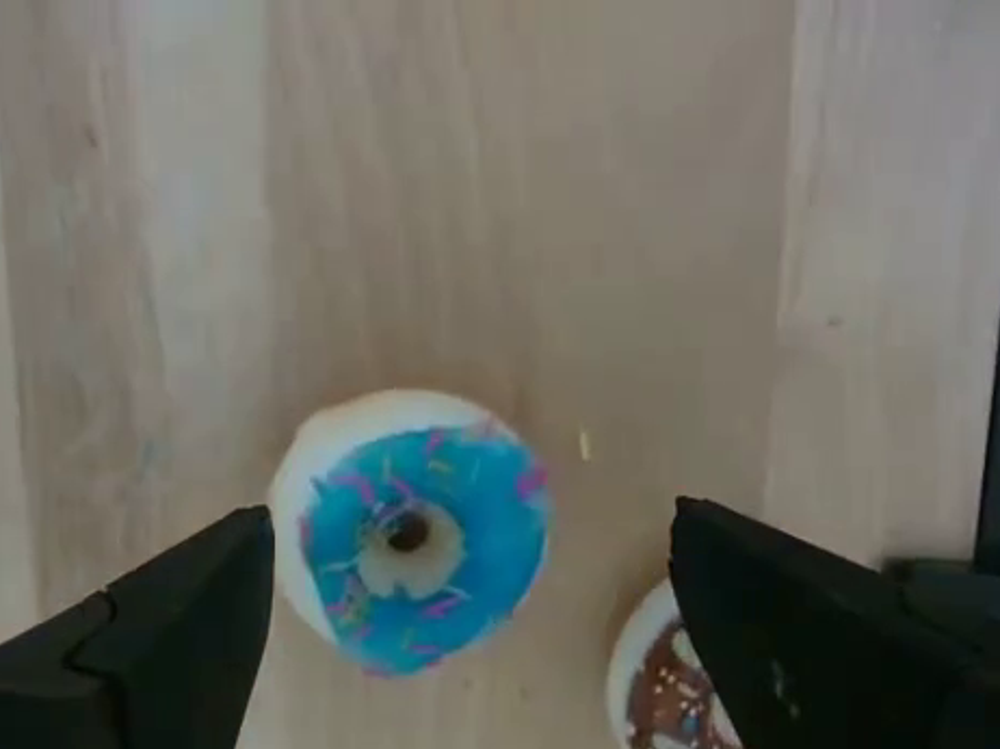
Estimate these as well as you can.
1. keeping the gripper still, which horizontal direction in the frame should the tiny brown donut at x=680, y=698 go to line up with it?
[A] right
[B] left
B
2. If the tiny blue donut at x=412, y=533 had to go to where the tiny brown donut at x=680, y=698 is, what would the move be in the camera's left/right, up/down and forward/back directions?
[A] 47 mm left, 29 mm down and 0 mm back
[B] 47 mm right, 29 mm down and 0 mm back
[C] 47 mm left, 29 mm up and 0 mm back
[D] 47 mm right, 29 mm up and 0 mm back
B
